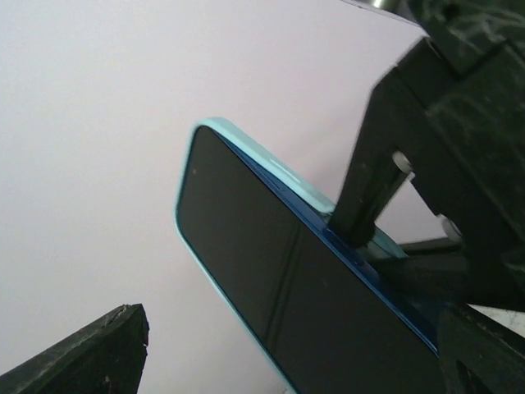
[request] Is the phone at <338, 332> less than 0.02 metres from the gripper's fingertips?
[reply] Nope.
